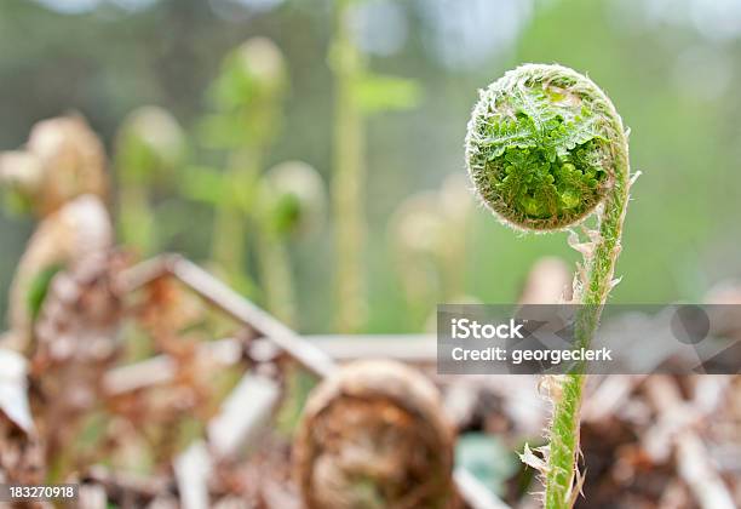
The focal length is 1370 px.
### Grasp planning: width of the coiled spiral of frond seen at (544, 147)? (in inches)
1.3in

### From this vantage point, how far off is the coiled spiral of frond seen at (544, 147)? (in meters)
0.290m

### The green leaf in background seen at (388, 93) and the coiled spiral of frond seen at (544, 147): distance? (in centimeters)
26.2cm

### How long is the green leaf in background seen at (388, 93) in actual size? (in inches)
1.0in

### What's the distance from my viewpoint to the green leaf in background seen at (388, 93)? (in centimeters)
54.7cm

